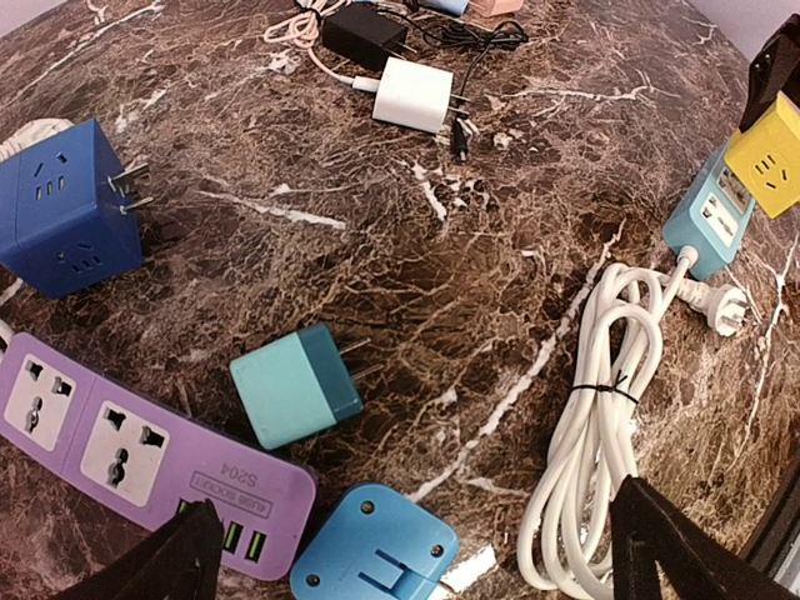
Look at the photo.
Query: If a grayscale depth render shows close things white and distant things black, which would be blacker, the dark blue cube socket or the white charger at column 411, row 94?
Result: the white charger
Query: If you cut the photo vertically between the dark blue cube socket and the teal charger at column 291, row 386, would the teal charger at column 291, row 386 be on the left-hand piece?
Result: no
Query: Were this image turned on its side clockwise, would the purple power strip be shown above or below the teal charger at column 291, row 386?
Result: above
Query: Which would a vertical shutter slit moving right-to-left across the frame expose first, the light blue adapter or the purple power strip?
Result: the light blue adapter
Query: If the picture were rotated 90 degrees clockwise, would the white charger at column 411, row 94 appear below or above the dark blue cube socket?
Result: below
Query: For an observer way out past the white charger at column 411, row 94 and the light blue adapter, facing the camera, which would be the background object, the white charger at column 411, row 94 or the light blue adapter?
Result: the light blue adapter
